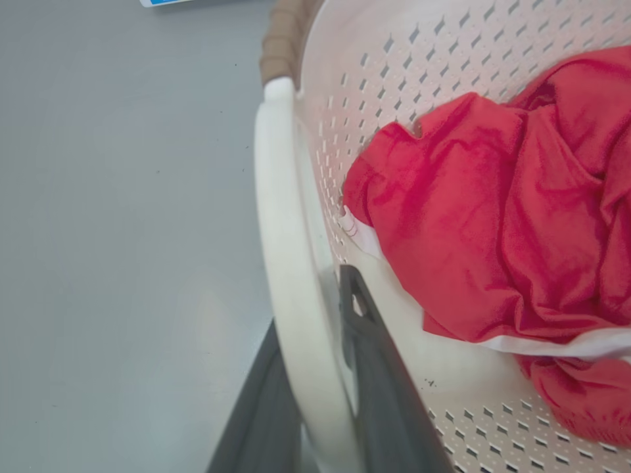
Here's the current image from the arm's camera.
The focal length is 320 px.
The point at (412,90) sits 17.0 cm from the camera.
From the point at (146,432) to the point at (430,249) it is 36.1 cm.
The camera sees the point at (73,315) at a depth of 36.4 cm.
